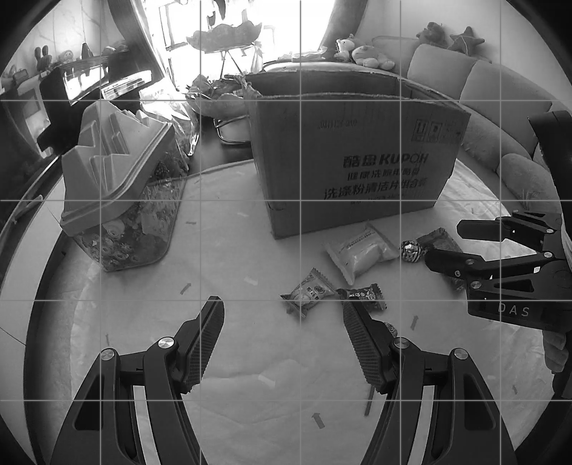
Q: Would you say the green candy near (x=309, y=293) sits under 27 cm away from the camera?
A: yes
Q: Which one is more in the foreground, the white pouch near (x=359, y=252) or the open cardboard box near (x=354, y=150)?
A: the open cardboard box
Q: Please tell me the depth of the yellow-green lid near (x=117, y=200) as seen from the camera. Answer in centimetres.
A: 15.5 cm
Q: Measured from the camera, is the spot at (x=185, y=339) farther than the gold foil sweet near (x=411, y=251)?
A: no
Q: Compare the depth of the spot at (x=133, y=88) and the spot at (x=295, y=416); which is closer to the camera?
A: the spot at (x=295, y=416)
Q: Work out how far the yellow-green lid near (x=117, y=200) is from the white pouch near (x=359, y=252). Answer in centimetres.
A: 22.6 cm
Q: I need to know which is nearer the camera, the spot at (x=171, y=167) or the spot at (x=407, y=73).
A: the spot at (x=171, y=167)
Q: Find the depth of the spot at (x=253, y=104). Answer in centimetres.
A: 14.1 cm
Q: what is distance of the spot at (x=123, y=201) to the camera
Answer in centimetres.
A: 16.1 cm
